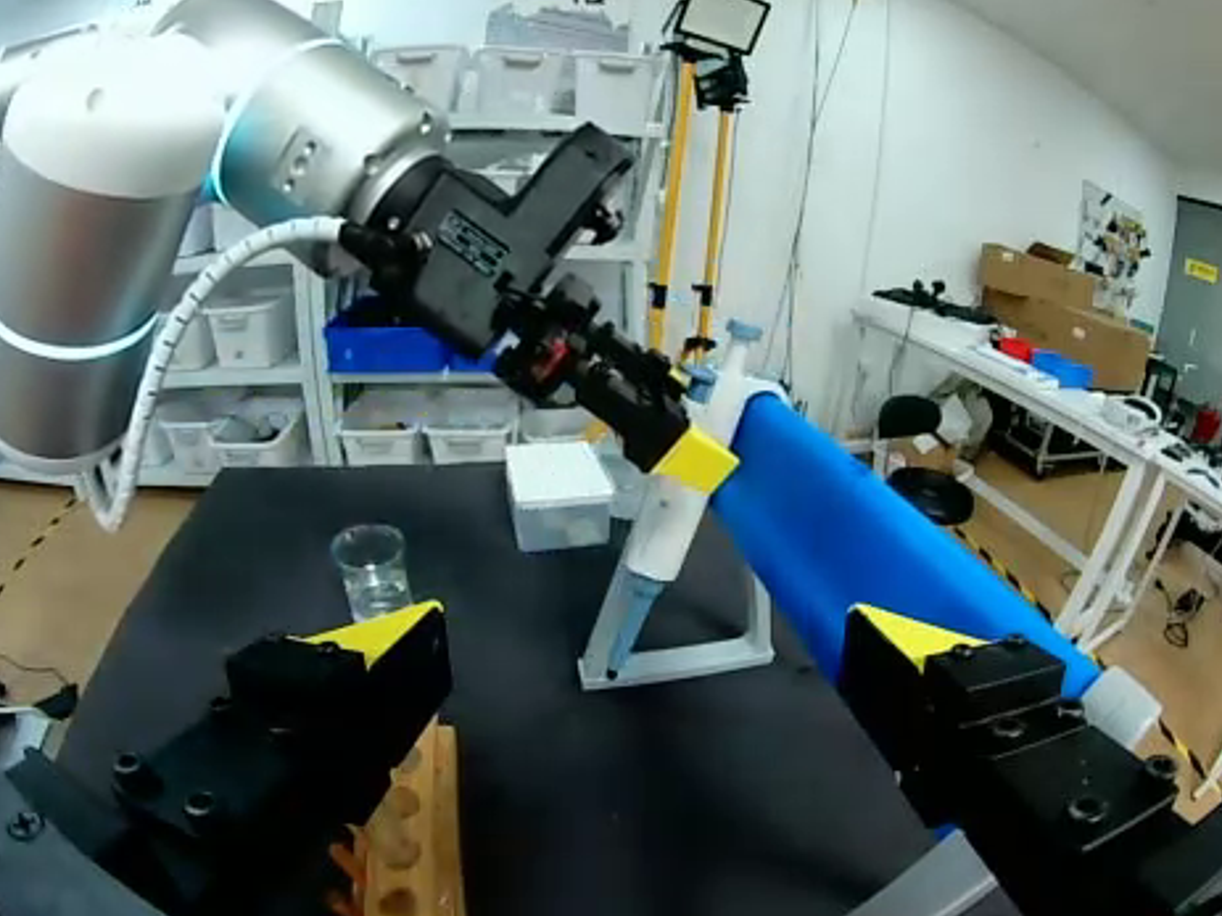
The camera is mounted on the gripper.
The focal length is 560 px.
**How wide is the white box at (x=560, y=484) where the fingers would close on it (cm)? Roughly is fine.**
11 cm

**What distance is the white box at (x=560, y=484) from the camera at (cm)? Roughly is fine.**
58 cm

